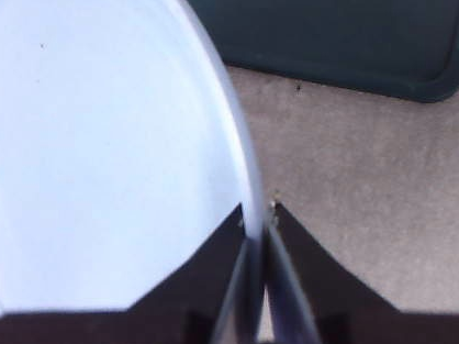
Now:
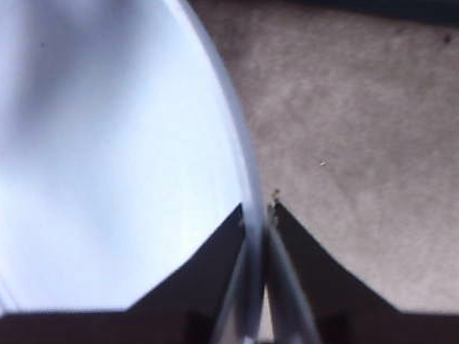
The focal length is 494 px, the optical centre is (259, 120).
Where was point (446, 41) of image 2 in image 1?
[298, 88]
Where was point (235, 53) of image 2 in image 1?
hidden
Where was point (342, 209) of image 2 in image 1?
hidden
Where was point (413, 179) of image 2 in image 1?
[273, 181]
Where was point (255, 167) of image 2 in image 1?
moved
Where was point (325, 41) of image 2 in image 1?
hidden
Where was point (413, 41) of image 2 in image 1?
[276, 87]
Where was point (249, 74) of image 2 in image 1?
hidden
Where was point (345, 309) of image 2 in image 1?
on the gripper
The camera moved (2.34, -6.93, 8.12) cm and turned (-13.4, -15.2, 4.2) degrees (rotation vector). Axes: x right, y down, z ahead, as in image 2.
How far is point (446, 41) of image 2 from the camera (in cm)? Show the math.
In image 1: (298, 88)
Lens distortion: small
Corrected for the turn = (298, 88) rotated by (13.4, 15.2, -4.2) degrees = (434, -47)
Shift in y = -47 - 41 = -88 px
Pixels from centre = -47 - 120 = -167 px
Depth = (focal length * move down - pixels from centre * move ahead) / shift = (494 * (-6.93) - (-167) * 8.12) / (-88) = (-3423.42 - (-1356.04)) / (-88) = -2067.38 / (-88) = 23.5 cm
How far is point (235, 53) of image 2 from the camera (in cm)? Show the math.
In image 1: hidden, so can't triangulate
Depth: about 29.5 cm
